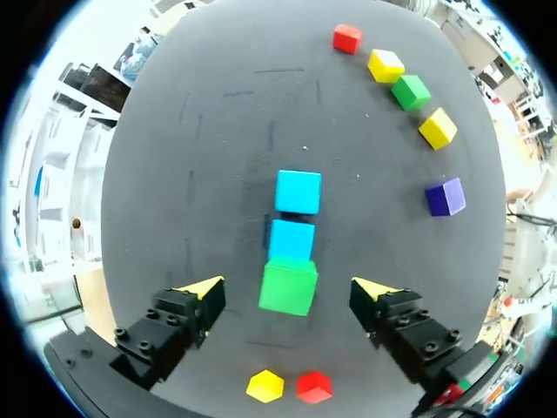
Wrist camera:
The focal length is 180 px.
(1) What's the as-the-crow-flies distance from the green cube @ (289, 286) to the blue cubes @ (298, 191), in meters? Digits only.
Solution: 0.065
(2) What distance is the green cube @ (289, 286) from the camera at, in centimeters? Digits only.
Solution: 10.1
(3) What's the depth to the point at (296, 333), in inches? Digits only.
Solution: 6.1
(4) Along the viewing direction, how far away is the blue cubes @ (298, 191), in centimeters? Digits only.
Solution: 12.9
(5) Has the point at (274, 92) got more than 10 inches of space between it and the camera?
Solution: nope
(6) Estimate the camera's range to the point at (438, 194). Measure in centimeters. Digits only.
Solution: 12.7
